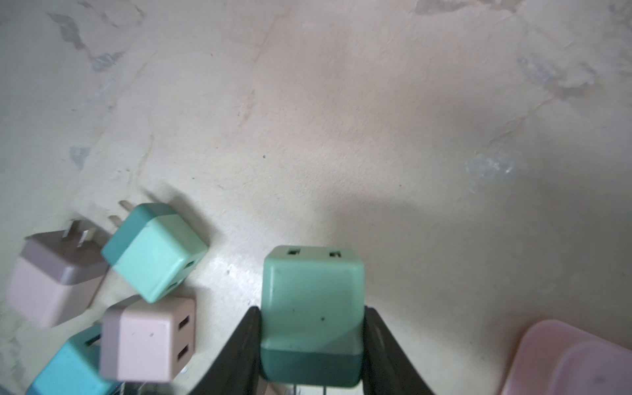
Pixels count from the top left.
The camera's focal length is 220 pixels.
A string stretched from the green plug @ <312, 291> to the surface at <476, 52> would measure 17.6 centimeters.
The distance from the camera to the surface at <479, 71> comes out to 14.7 centimeters.
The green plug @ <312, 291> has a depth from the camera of 8.3 centimeters.
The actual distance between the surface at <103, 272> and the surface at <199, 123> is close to 12.4 centimeters.
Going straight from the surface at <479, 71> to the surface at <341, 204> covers 12.3 centimeters.
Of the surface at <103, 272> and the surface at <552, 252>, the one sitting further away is the surface at <103, 272>.
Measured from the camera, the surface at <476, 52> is 14.7 centimeters away.
